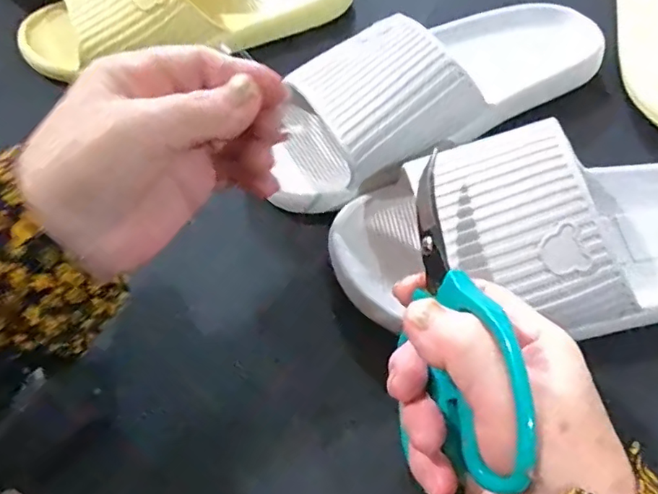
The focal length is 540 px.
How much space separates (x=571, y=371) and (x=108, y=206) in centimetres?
18.9

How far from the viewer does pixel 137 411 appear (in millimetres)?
276

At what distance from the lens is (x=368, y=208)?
0.317 m

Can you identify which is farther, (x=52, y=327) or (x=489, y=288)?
(x=489, y=288)

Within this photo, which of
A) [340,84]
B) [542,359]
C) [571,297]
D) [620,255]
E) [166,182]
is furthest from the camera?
[340,84]

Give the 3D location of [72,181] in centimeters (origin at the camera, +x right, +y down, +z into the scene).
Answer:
(-9.4, -2.4, 20.2)

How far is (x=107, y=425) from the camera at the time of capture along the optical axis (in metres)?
0.270

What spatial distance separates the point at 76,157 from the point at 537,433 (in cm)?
18.9

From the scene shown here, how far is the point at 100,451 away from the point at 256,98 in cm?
18.3

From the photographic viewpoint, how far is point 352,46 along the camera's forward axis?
0.345m

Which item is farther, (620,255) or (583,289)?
(620,255)

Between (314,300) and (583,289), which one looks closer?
(583,289)

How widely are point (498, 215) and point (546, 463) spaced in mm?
124

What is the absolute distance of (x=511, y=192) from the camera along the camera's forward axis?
266mm

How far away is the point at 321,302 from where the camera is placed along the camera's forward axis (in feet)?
1.004

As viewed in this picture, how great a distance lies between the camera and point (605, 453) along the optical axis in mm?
184

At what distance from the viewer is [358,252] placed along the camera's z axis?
0.303 meters

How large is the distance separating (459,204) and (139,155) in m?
0.153

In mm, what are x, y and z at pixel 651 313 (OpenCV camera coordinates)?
(167, 35, 277)

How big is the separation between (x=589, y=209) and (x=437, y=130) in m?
0.107

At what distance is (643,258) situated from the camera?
295 mm

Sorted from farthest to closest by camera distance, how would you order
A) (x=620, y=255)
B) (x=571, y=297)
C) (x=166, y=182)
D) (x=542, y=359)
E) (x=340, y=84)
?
(x=340, y=84) > (x=620, y=255) > (x=571, y=297) > (x=166, y=182) > (x=542, y=359)

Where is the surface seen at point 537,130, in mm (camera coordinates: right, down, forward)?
(105, -59, 272)
